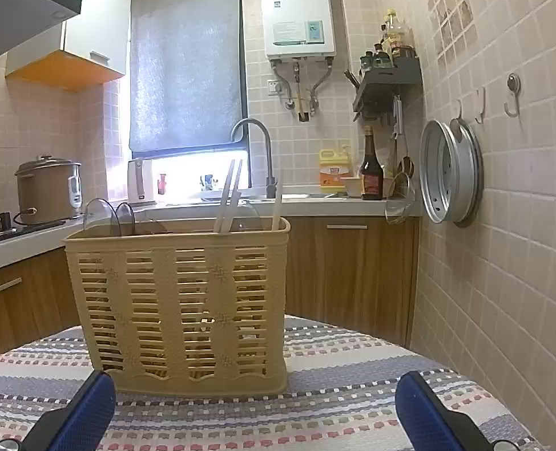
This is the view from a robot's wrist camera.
distance camera to point (4, 280) (centimeters):
60.8
point (184, 313)–point (69, 116) distance (centimeters):
178.5
point (69, 116) or point (135, 369) in front:
point (135, 369)
distance between point (265, 268) and point (135, 369) (centimeters):
14.7
camera range to point (434, 243) (centimeters):
101.8
measured depth of point (407, 243) (centimeters):
119.8
point (265, 268) camera distance (centimeters):
26.1
